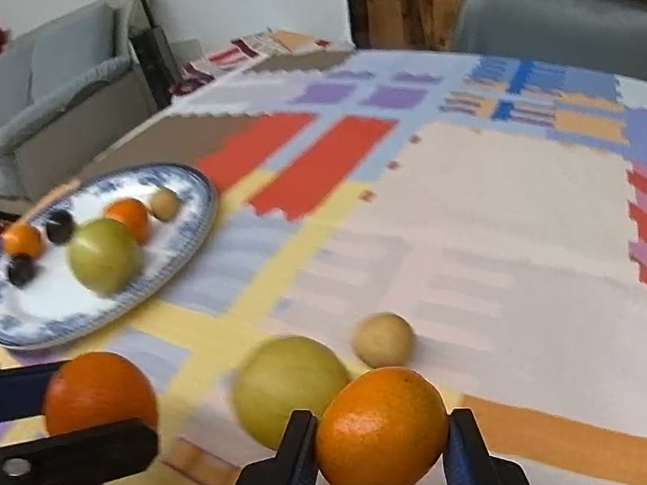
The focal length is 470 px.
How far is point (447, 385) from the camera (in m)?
0.21
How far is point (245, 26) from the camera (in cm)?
162.6
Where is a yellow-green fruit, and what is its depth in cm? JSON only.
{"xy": [282, 376], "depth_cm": 17.1}
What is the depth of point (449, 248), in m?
0.28
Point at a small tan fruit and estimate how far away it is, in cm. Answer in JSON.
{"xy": [383, 338], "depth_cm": 20.9}
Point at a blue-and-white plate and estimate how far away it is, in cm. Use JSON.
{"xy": [42, 313], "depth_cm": 26.8}
